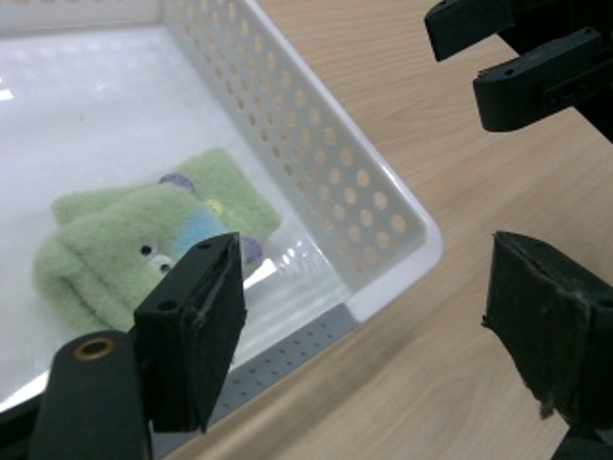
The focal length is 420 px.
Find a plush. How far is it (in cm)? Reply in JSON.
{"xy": [131, 227], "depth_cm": 17.3}
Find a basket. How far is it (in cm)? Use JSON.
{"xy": [89, 89], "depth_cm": 26.9}
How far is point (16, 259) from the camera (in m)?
0.202
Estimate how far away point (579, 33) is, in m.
0.139
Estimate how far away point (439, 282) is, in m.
0.287
